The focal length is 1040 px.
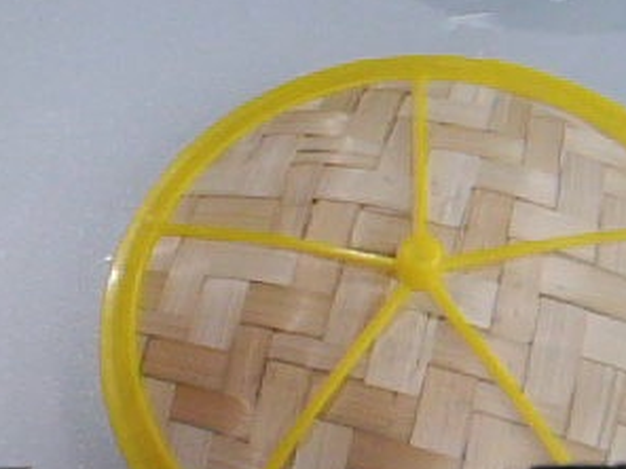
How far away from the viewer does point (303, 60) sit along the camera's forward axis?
0.44 meters

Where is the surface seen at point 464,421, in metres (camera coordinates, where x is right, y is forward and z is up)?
(0.046, 0.316, -0.057)

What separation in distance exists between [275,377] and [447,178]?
0.303 ft

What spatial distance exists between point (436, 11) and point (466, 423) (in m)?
0.20

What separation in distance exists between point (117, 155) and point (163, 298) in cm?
9.0

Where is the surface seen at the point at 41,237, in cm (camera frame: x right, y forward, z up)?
(-10.7, 40.4, -0.1)

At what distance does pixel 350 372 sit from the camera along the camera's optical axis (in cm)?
32.5

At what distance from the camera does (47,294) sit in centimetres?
39.0

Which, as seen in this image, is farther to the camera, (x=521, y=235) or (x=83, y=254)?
(x=83, y=254)

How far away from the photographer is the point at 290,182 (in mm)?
370

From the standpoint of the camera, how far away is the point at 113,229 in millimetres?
404

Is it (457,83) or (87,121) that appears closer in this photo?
(457,83)

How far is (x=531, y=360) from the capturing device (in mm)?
324

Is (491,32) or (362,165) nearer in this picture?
(362,165)

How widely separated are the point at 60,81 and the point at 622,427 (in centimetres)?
26.9

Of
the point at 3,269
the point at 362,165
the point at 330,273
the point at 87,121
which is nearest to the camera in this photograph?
the point at 330,273

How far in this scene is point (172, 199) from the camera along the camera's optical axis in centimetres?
38.3

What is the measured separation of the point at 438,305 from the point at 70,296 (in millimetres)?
143

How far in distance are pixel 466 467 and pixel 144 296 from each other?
125 millimetres

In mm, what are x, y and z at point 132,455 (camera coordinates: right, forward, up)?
(-59, 336, -72)

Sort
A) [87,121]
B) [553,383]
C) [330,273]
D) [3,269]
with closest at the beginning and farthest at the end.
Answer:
[553,383], [330,273], [3,269], [87,121]

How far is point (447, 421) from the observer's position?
316 mm

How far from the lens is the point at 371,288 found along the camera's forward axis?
0.34 metres
